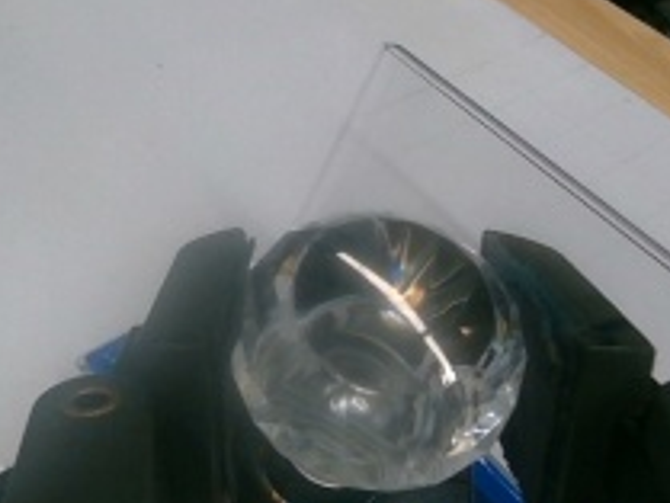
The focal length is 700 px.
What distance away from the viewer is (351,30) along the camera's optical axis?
0.377 m

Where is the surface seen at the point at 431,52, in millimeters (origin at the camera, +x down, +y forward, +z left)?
(-105, 373, -50)

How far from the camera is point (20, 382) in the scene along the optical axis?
8.90 inches

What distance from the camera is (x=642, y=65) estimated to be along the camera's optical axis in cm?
42.2

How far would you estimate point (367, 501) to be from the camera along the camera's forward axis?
0.097 m

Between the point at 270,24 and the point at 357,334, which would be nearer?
the point at 357,334

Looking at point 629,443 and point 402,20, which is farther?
point 402,20

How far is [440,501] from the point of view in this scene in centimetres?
10.1

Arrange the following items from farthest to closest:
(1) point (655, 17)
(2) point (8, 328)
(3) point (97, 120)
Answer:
(1) point (655, 17), (3) point (97, 120), (2) point (8, 328)

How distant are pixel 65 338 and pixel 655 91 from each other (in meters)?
0.347

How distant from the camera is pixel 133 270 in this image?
0.261 meters

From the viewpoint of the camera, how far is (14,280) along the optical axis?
0.251m

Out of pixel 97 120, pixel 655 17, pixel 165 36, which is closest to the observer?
pixel 97 120

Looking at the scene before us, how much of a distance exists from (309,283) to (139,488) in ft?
0.119

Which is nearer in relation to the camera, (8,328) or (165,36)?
(8,328)

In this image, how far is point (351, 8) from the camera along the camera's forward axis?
1.278ft

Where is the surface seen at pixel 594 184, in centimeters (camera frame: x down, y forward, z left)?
(-3.1, 32.5, -11.9)

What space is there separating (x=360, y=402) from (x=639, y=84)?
0.384 meters

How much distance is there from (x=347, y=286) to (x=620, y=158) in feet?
0.946

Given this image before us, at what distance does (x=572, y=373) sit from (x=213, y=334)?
0.135 feet

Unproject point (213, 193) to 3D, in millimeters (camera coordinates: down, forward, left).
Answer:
(-24, 290, 51)

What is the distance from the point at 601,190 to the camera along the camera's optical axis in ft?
1.061

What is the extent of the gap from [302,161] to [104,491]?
0.844ft
